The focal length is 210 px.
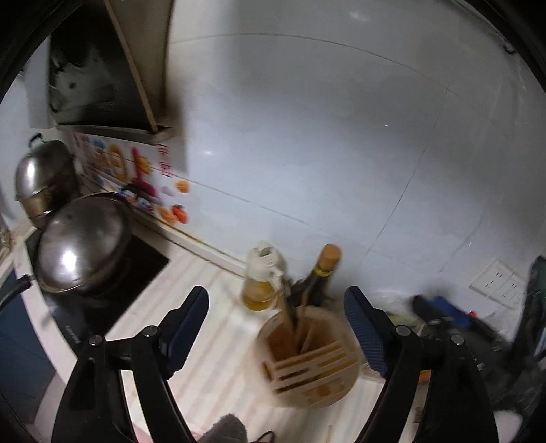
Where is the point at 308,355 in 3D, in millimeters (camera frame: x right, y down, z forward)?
(46, 163, 232)

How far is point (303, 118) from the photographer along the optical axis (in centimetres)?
26.3

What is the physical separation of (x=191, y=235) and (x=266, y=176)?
1.011 feet

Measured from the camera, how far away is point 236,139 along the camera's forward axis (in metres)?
0.325

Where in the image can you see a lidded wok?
(82, 241)

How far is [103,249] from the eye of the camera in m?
0.359

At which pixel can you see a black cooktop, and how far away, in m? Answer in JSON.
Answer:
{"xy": [143, 269], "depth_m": 0.488}

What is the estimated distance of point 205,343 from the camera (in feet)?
1.277

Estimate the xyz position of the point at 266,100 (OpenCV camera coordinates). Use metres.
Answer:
(-0.010, -0.190, 0.265)

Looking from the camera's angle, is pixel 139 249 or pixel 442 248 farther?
pixel 139 249

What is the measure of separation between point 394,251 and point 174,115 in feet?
1.607

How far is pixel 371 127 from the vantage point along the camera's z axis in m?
0.233

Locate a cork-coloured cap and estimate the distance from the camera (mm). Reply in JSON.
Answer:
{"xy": [329, 257], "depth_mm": 324}

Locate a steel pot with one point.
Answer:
[44, 177]

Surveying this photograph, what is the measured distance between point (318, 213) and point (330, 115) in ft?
0.541

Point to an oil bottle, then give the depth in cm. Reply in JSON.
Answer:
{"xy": [261, 280], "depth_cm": 39.1}

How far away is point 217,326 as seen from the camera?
42.4 centimetres

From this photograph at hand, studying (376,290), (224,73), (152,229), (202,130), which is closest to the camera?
(224,73)

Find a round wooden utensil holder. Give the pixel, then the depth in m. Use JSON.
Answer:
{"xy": [309, 357], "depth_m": 0.232}

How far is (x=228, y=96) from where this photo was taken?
27.9 cm

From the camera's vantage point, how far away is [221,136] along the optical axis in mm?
330

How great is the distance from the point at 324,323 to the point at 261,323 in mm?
218
